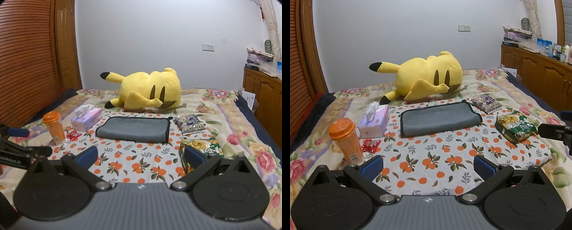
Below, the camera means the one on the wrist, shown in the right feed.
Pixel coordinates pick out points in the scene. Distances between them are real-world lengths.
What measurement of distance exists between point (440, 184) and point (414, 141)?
0.19 m

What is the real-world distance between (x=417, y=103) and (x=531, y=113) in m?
0.60

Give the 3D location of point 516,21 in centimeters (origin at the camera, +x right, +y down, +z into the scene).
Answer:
(131.5, -146.3, 151.0)

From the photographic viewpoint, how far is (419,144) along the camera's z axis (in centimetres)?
44.2

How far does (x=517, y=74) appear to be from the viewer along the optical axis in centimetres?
154.0

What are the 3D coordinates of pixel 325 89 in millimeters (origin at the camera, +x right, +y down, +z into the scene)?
(-1461, -385, 1522)

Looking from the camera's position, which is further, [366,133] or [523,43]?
[523,43]

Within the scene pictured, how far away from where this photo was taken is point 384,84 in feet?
3.43

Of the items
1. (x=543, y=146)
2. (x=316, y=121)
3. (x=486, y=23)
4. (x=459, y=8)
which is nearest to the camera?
(x=543, y=146)

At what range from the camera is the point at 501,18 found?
1497 millimetres

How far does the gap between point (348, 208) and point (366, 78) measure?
6.300ft

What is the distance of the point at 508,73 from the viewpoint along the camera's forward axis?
1.05 metres

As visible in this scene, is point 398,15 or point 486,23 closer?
point 398,15

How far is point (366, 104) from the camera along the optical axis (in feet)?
2.60

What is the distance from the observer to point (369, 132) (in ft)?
1.54

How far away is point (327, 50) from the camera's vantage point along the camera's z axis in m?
1.36

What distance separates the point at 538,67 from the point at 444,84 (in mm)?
1227

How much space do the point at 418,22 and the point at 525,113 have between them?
155.2cm

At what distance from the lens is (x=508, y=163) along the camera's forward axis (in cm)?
34.3

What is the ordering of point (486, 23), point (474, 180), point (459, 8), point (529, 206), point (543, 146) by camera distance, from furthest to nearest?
point (486, 23) → point (459, 8) → point (543, 146) → point (474, 180) → point (529, 206)

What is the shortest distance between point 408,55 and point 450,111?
1.34m

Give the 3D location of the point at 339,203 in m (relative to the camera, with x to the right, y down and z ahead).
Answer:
(-0.042, 0.039, 0.044)
